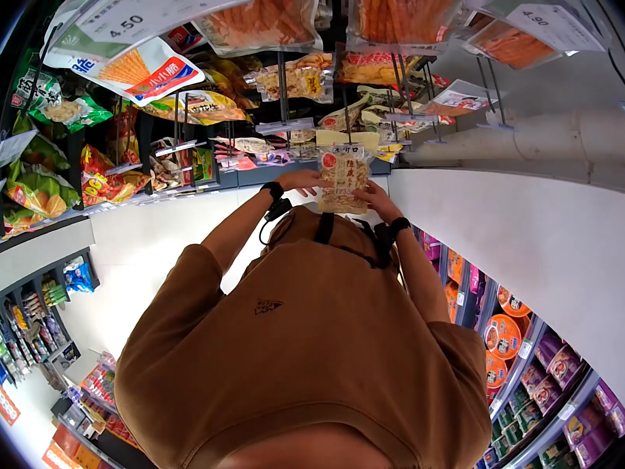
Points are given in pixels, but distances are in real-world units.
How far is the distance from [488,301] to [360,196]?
2.090ft

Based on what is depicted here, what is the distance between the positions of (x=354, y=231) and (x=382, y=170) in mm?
845

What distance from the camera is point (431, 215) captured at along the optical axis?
85.5 centimetres

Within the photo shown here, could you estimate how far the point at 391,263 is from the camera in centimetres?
54.5

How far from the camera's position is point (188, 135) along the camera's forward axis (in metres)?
0.824

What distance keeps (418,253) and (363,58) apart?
0.428 m

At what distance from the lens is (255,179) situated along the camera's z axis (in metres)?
1.335

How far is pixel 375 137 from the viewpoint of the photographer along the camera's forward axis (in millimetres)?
617

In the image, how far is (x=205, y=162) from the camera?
0.967 metres

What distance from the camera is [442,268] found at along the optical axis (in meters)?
1.110

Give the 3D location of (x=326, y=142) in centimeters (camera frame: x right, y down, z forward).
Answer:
(4.0, -26.0, 64.6)

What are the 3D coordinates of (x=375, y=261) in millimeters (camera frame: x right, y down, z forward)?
(138, 59, 516)

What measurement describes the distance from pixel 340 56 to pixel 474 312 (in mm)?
1111

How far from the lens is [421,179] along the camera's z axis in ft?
2.903

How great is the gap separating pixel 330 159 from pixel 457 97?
1.287 feet

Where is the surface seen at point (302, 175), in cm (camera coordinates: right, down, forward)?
(-2.5, -14.8, 59.6)

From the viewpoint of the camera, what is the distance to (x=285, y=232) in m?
0.541
